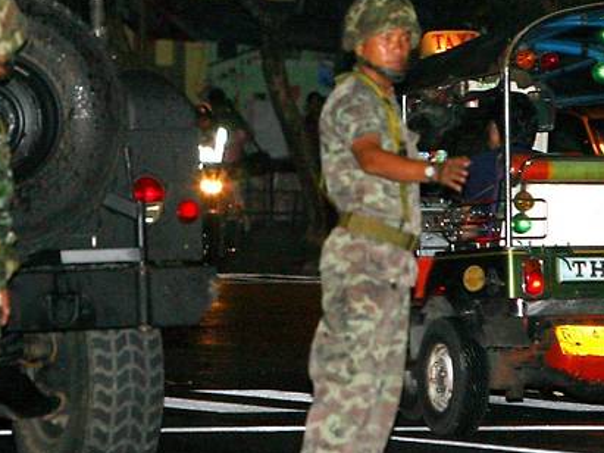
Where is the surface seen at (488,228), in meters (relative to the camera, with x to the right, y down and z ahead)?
(0.98, 0.01, 20.48)

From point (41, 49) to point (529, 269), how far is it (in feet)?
17.0

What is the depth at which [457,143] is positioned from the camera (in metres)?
22.4

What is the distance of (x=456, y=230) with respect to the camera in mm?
20851

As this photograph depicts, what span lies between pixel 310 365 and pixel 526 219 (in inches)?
201

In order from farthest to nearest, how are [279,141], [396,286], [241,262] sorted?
[279,141] → [241,262] → [396,286]

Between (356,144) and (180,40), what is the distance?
54183 mm

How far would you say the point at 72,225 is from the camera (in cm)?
1521

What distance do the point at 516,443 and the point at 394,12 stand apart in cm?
550

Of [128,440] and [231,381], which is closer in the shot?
[128,440]

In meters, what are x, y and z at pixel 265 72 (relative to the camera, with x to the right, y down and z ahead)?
(-0.48, -2.00, 50.73)

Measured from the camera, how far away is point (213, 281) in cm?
1581

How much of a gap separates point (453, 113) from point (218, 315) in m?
12.4

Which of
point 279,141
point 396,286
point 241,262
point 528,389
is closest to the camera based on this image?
point 396,286

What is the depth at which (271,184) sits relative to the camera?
5996 centimetres

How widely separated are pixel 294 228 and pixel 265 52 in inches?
363

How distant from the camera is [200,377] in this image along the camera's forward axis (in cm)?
2601

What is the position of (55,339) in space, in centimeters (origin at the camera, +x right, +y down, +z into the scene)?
(-102, 46, 1606)

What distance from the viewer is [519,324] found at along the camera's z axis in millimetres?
19930

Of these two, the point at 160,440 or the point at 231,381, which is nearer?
the point at 160,440

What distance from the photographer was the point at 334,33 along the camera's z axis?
51.3 metres

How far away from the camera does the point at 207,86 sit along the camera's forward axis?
219ft
